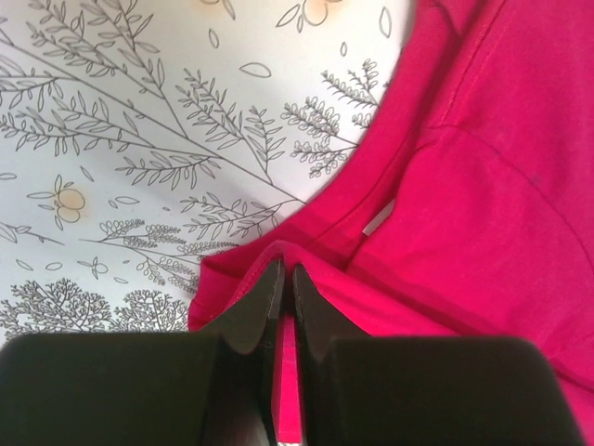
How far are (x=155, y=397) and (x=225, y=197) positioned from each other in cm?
13.4

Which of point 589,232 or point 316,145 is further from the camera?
point 589,232

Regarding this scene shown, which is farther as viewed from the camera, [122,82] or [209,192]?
[209,192]

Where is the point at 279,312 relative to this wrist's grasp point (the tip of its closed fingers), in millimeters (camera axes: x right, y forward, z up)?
(-1, -54, -5)

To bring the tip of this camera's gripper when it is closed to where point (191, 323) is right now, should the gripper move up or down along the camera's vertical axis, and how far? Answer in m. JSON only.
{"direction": "down", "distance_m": 0.033}

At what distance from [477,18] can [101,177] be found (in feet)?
0.51

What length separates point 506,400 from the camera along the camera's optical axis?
30 mm

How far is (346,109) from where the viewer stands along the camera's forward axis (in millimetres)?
148

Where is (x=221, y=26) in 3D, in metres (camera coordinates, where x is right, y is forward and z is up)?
(-0.024, 0.126, 0.070)

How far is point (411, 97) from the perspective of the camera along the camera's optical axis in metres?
0.15

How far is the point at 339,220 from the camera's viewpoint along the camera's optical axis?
172mm

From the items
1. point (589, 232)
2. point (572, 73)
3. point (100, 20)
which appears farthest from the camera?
point (589, 232)

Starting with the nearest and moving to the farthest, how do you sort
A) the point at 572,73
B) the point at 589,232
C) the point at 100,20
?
the point at 100,20, the point at 572,73, the point at 589,232

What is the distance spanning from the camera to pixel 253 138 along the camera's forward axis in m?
0.15

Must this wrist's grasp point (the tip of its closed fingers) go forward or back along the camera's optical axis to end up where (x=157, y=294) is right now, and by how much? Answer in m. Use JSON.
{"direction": "forward", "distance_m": 0.033}

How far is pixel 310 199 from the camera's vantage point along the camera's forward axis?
168 millimetres

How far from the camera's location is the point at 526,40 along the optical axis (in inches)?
5.25

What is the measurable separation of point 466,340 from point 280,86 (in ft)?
0.41

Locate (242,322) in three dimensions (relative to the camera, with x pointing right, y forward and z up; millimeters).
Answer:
(-11, 84, -22)

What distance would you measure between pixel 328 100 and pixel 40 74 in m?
0.10

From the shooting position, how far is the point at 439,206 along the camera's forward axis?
171 mm

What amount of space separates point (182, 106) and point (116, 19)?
0.03 metres

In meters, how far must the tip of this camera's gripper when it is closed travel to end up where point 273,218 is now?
0.03

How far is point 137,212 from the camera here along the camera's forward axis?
0.16m

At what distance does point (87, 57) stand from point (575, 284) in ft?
0.92

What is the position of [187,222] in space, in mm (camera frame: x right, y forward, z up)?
(-46, 164, 2)
